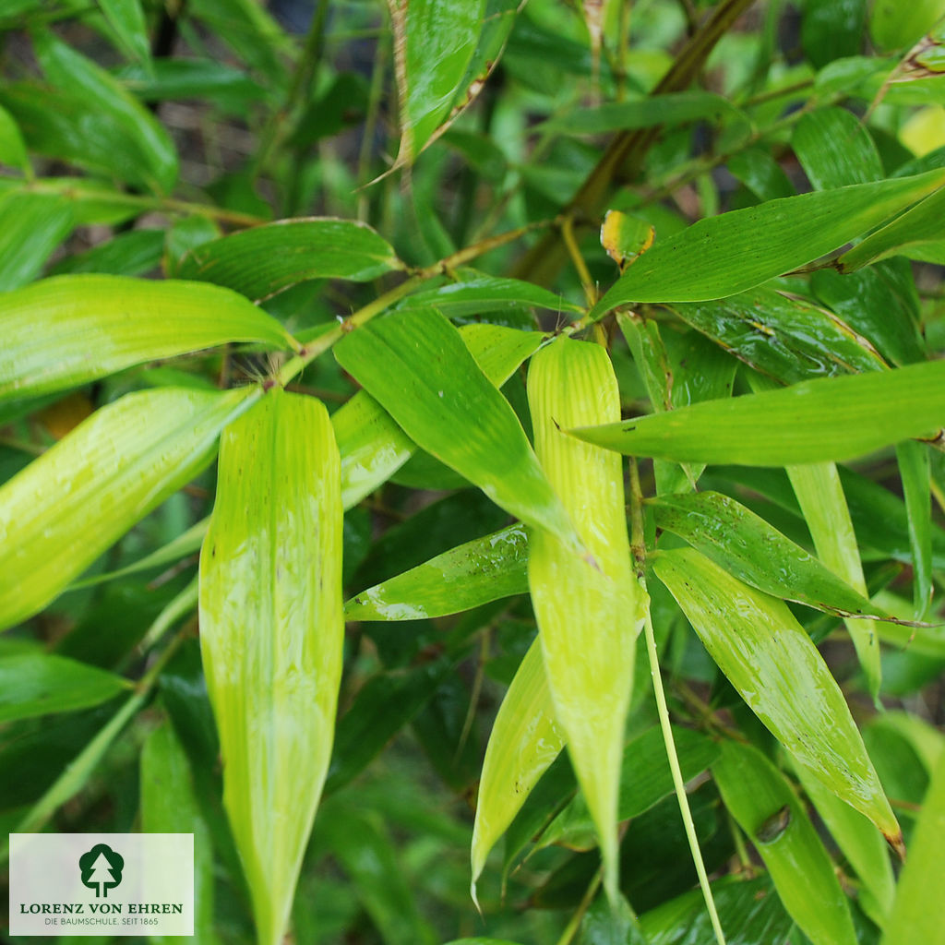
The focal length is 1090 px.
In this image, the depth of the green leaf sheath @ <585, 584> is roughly 0.22 m.
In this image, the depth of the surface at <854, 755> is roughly 0.25 m.
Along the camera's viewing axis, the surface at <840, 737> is 0.25 m out.
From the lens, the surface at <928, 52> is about 0.27 m away.
